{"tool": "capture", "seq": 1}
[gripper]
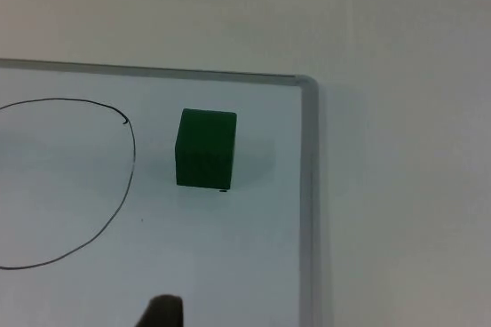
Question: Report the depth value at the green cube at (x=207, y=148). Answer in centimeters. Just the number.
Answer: 44.9

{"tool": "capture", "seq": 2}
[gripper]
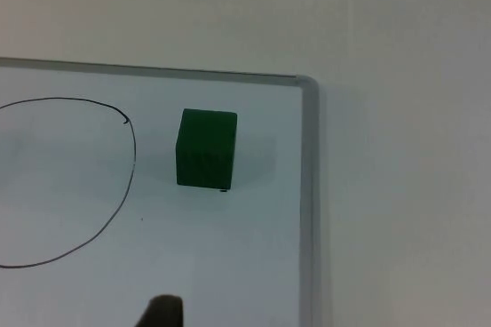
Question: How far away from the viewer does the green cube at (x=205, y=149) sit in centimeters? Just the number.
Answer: 45.0

